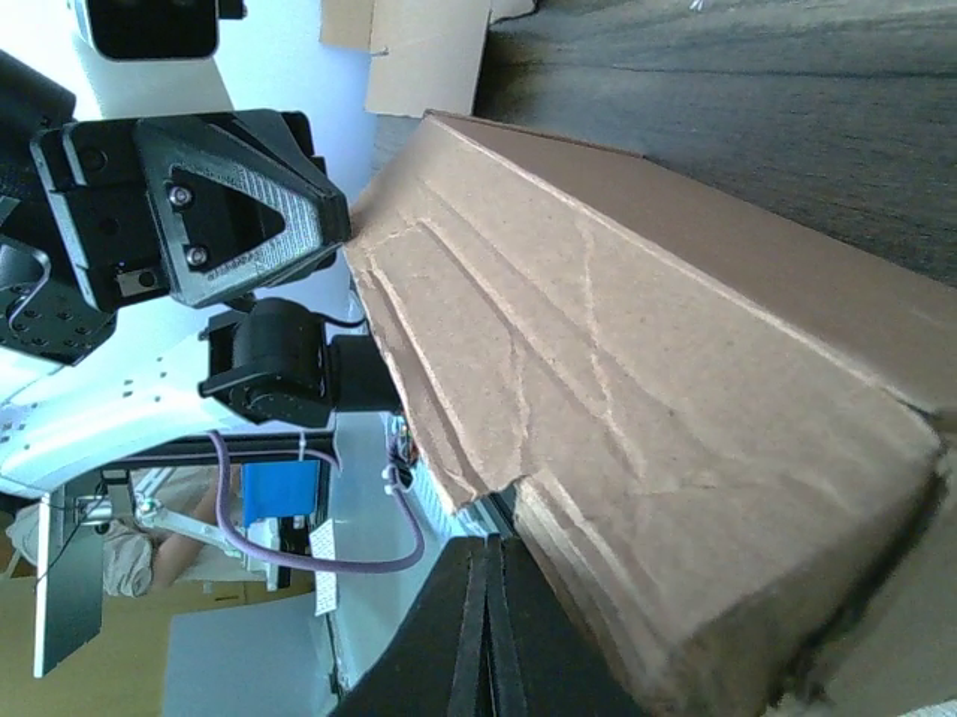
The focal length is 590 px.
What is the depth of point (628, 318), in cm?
10.0
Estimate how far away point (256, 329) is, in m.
0.41
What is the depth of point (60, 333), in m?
0.31
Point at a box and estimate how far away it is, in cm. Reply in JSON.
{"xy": [709, 389], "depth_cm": 8.5}
